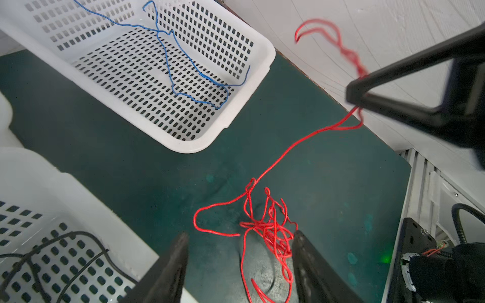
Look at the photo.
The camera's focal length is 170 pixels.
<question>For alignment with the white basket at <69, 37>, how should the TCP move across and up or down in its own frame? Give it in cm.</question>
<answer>29.3 left; 11.5 up</answer>
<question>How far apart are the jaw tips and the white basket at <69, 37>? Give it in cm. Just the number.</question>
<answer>42.7</answer>
